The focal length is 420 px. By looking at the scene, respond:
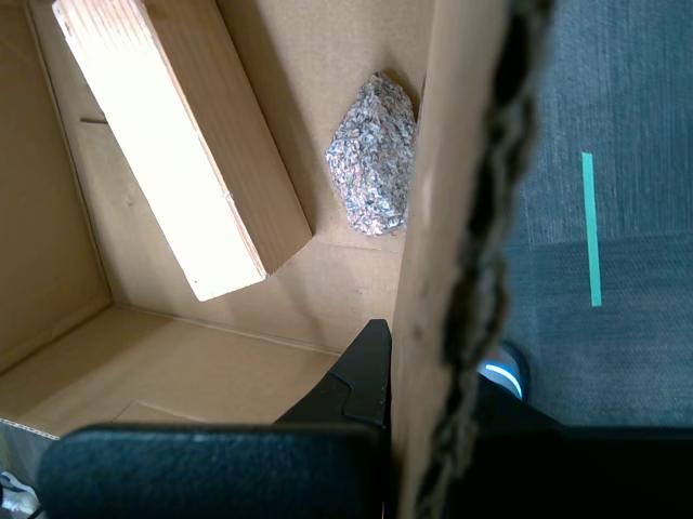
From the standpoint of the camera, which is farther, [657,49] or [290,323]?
[290,323]

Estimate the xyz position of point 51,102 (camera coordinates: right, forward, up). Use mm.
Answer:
(-174, 238, 94)

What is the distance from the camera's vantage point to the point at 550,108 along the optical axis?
0.696ft

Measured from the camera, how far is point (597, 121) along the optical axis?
207mm

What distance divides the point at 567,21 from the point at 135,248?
277 millimetres

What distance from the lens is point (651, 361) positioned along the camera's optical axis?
0.767 feet

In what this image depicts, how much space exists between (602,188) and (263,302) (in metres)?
0.20

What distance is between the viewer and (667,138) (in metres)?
0.20

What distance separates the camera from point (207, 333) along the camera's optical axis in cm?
26.6

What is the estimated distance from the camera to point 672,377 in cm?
23.2

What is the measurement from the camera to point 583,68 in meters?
0.20

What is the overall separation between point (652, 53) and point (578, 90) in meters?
0.03

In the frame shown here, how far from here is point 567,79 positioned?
0.21 meters

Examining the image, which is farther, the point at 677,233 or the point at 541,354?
the point at 541,354

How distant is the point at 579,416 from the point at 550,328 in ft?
0.20

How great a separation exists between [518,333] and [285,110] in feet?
0.61

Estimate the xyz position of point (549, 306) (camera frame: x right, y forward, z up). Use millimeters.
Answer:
(115, 244, -25)

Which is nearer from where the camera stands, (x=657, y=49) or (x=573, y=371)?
(x=657, y=49)

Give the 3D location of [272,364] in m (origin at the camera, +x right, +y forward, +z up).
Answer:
(-0.047, 0.241, -0.059)

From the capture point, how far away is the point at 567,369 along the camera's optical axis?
251mm
